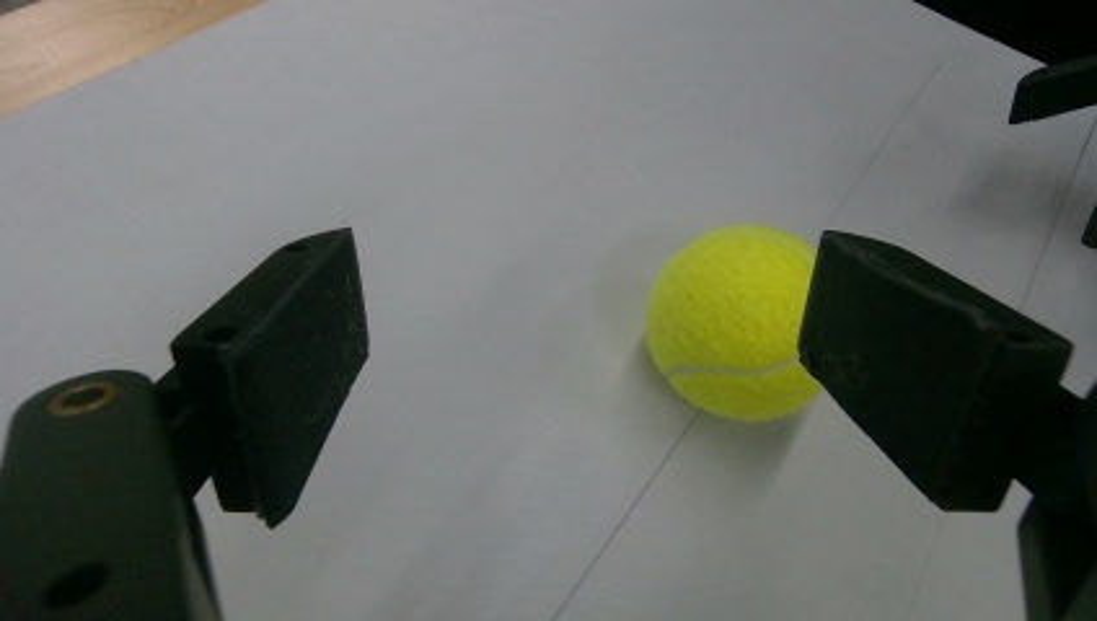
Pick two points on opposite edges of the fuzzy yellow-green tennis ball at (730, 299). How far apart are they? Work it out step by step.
Real size ≈ 6.1 cm
Opposite edges: (728, 229), (735, 418)
Apparent size = √((735 - 728)² + (418 - 229)²) = 189 px
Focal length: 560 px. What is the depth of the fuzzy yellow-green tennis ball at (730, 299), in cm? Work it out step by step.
Depth = focal length × real size / apparent size = 560 × 6.1 / 189 = 18.1 cm
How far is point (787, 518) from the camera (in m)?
0.197
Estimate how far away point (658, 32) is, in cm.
33.1
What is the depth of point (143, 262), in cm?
21.4
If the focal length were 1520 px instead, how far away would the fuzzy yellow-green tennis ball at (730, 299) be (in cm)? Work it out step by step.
Depth = focal length × real size / apparent size = 1520 × 6.1 / 189 = 49.1 cm
